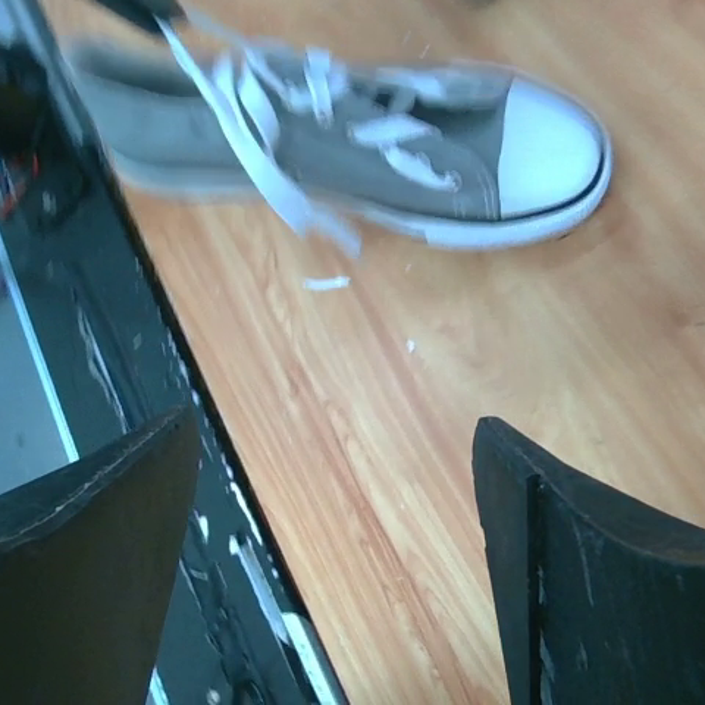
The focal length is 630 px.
The left/right displacement of the shoe at (448,150) relative to the tool tip is 1.9 in to the right.
Relative to the gripper, the toe cap at (552,150) is on the right.
The shoe at (448,150) is at a depth of 11.5 in.
The gripper's remaining advance to be level with the toe cap at (552,150) is 7.1 in.
